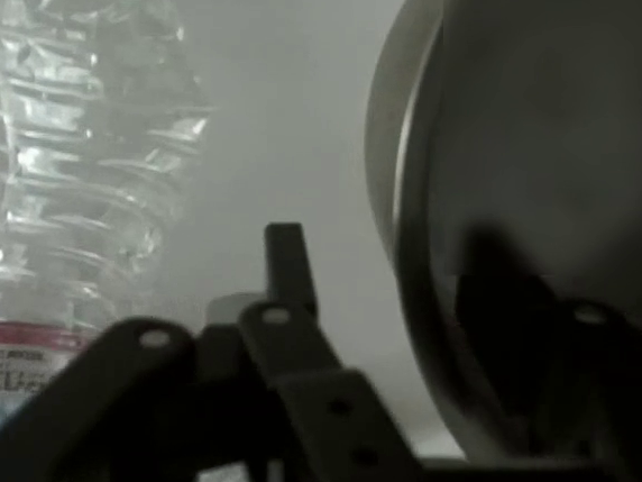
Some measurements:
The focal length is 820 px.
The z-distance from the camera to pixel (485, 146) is 21.9 cm.
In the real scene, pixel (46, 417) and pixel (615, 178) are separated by 17.4 cm, point to point.
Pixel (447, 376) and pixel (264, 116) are 9.4 cm apart.
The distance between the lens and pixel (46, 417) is 10.0 cm.
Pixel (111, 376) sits 10.8 cm from the camera.
